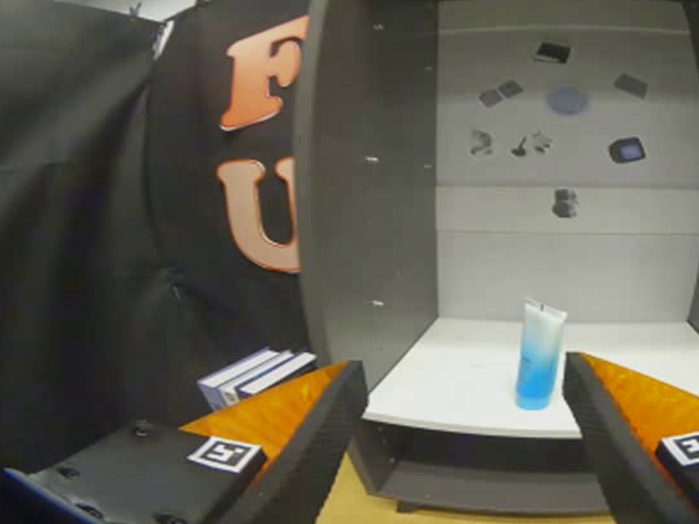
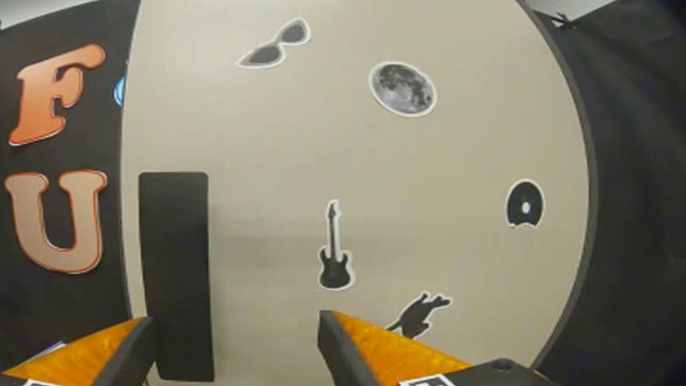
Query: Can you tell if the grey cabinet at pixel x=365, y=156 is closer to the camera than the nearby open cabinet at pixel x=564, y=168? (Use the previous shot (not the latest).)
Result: yes
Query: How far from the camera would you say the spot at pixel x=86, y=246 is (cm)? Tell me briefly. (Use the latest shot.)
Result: About 60.2 cm from the camera.
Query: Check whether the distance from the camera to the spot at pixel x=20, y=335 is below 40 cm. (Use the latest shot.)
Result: no
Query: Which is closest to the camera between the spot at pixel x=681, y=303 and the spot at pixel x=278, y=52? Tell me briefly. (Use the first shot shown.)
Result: The spot at pixel x=681, y=303 is nearer.
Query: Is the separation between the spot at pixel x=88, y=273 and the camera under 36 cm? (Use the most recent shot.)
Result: no
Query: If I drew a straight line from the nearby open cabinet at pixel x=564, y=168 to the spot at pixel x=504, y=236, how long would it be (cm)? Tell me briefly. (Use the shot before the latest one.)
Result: My estimate is 13.1 cm.
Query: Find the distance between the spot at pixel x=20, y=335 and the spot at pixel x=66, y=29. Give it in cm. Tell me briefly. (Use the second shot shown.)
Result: Approximately 105.2 cm.
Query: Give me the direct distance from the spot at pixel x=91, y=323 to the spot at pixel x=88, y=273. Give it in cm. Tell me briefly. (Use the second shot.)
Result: Around 14.9 cm, point to point.
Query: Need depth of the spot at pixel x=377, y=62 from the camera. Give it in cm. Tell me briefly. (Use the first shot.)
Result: About 35.7 cm.
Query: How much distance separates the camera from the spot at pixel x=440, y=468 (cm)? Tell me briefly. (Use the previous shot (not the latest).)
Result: That's 50.8 cm.
